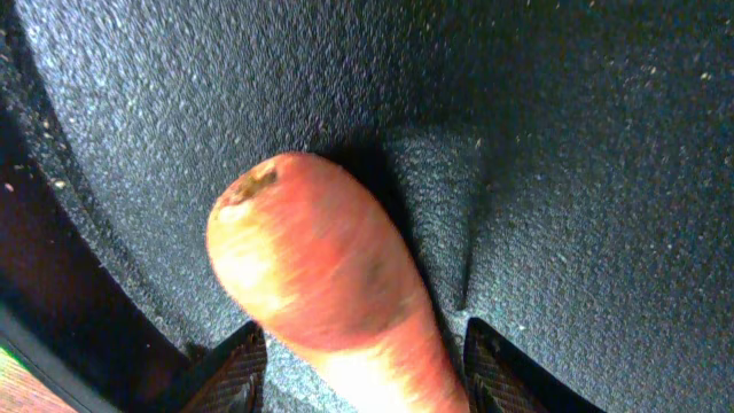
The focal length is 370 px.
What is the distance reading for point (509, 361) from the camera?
7.0 cm

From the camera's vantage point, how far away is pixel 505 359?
0.071m

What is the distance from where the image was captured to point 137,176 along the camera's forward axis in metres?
0.085

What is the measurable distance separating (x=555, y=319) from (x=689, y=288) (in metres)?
0.036

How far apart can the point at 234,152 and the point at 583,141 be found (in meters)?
0.077

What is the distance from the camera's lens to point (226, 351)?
75 millimetres

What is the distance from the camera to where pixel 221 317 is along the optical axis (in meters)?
0.104

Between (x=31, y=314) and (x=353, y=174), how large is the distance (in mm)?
80

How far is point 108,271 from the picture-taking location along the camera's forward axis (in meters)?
0.097

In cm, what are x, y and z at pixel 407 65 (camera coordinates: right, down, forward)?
(0.8, -2.9, 7.5)

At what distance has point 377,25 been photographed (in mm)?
72

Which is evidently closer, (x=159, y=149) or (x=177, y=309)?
(x=159, y=149)

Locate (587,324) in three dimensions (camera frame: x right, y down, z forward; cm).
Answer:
(6.3, 3.3, 10.6)

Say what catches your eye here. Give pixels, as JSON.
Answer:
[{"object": "carrot", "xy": [334, 299]}]

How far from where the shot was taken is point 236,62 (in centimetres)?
7.4

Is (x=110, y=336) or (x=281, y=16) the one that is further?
(x=110, y=336)

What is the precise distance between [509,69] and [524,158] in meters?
0.020

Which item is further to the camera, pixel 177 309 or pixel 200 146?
pixel 177 309
